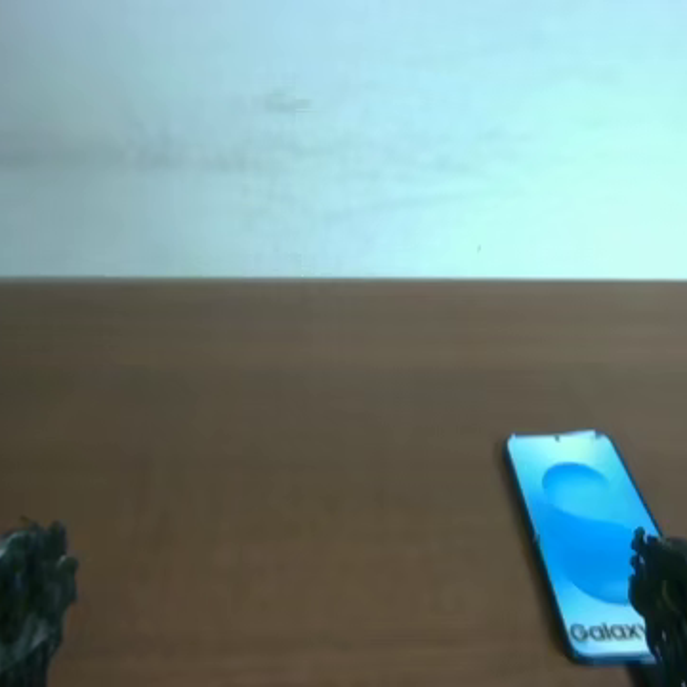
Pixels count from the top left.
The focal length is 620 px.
Looking at this frame, how far are the fingertips from the phone? Use metres. Number only.
=> 0.319
